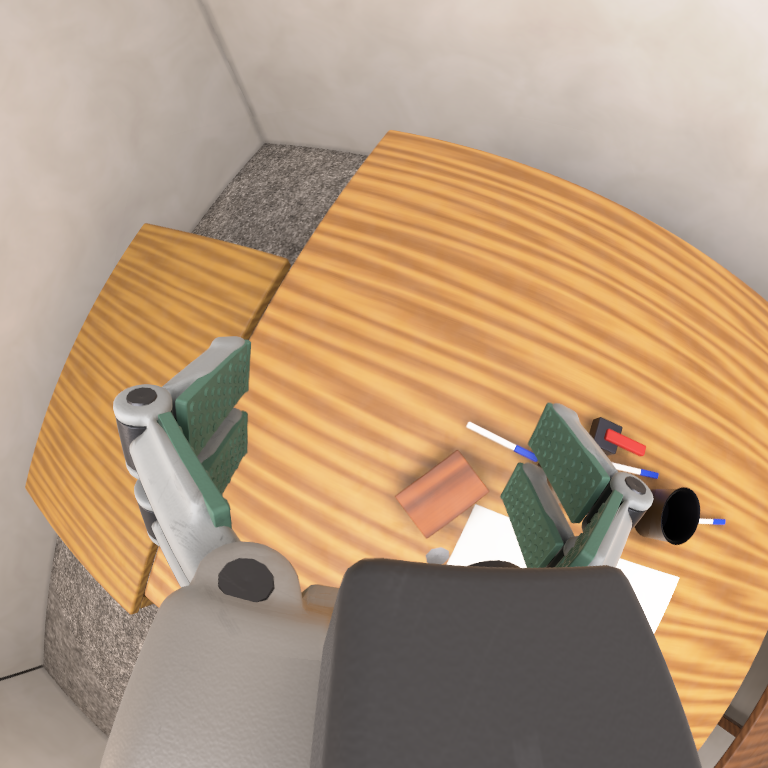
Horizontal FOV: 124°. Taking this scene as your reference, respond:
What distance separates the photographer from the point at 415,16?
0.863 m

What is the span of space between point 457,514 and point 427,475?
0.270 feet

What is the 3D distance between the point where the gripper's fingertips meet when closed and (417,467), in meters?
0.503

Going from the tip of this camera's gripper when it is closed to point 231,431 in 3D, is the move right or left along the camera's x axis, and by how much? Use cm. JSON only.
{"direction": "left", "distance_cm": 5.8}

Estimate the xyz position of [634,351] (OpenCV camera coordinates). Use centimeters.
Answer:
(53.6, -7.0, 62.9)

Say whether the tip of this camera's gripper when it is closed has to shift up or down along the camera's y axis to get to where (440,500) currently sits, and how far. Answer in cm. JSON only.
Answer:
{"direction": "down", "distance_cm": 17.2}

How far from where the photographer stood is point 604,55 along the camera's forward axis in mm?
702

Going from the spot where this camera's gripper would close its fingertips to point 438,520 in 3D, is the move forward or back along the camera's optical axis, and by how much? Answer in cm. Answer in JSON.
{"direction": "forward", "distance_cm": 41.0}

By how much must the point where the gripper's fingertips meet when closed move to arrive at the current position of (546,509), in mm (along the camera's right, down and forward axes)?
(57, 29, -19)

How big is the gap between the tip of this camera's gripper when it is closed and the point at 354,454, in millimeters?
514

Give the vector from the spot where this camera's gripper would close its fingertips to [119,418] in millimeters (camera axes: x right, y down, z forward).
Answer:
(-65, -9, -68)

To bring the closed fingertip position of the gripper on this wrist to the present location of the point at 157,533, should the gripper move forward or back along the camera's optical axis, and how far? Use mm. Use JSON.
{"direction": "back", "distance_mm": 55}

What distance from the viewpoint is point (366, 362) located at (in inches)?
26.63

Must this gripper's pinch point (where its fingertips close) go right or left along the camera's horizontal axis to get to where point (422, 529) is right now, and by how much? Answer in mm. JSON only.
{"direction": "right", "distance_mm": 60}

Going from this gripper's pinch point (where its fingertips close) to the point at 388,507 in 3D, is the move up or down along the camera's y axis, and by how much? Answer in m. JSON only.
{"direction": "down", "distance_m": 0.201}

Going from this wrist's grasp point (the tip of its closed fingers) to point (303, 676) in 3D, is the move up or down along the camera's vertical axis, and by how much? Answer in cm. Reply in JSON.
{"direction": "down", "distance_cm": 1.7}

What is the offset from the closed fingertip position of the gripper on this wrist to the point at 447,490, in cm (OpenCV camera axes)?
(10.1, 15.6, 42.1)

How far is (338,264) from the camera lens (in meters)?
0.741

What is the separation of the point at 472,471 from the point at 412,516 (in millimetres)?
123

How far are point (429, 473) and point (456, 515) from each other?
3.29 inches
